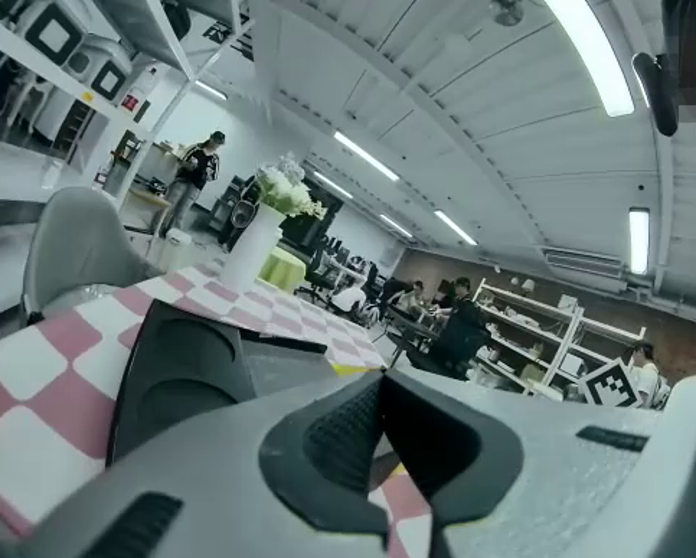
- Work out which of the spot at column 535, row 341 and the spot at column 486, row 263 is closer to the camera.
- the spot at column 535, row 341
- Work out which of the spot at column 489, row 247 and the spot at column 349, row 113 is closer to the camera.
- the spot at column 349, row 113
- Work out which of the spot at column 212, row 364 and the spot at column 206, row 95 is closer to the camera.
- the spot at column 212, row 364
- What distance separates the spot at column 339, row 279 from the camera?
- roughly 14.6 feet
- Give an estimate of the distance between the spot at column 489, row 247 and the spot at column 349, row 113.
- roughly 12.7 feet
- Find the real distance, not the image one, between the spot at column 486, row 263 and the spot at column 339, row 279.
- roughly 10.5 feet
